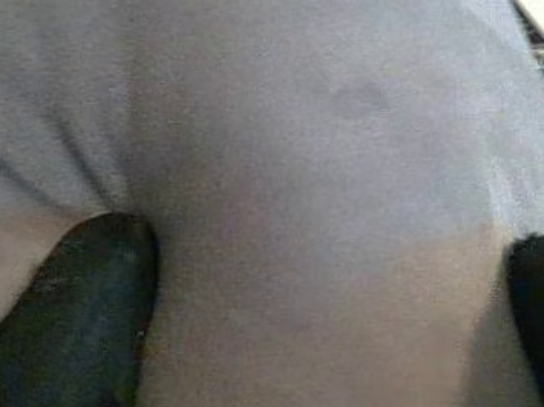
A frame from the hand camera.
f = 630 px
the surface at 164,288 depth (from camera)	9.5 cm
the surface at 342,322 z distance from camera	8.5 cm
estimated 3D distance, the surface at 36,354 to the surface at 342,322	3.9 cm
